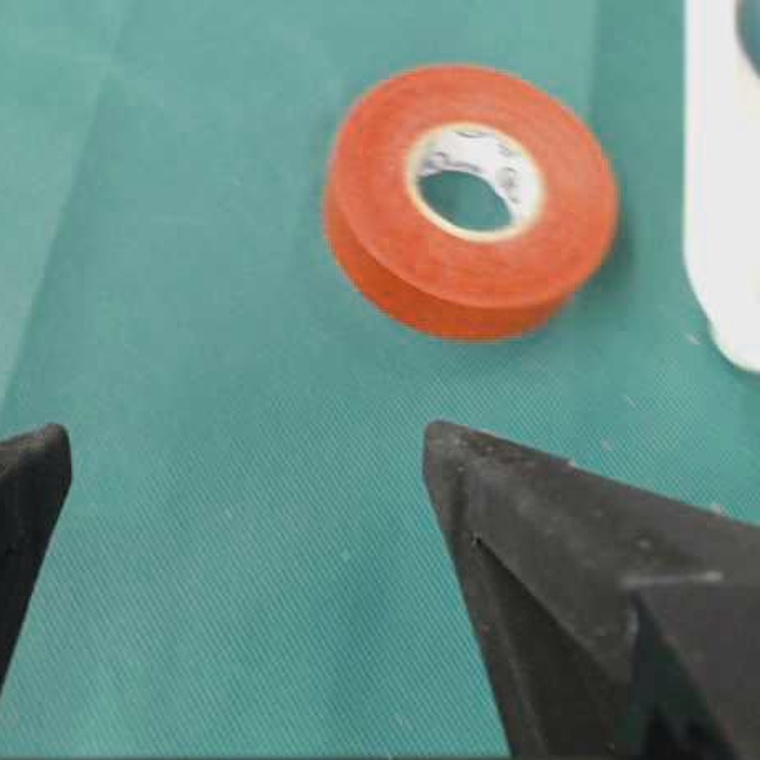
| the red tape roll @ (457, 282) grip opening | 74 mm |
| the red tape roll @ (457, 282) camera distance | 265 mm |
